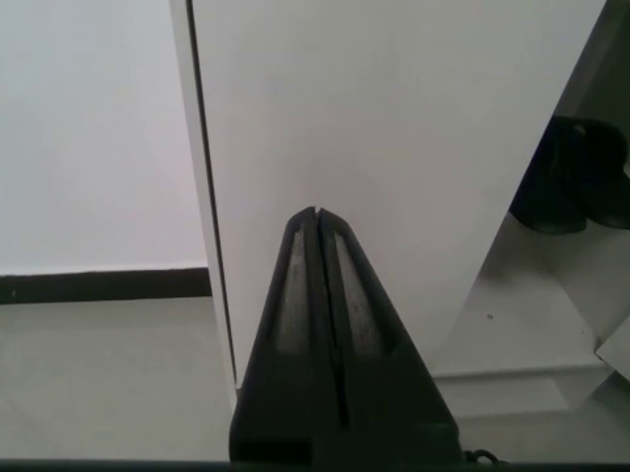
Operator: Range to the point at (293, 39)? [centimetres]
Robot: Depth: 23.7 cm.
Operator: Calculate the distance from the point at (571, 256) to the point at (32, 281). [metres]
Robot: I get 0.835 m.
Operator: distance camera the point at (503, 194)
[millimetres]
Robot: Approximately 343 mm.
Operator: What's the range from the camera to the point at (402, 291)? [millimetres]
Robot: 401 mm or so.
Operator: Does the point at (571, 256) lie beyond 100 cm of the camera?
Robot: no
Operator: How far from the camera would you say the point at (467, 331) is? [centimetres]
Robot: Maybe 58.3 cm.
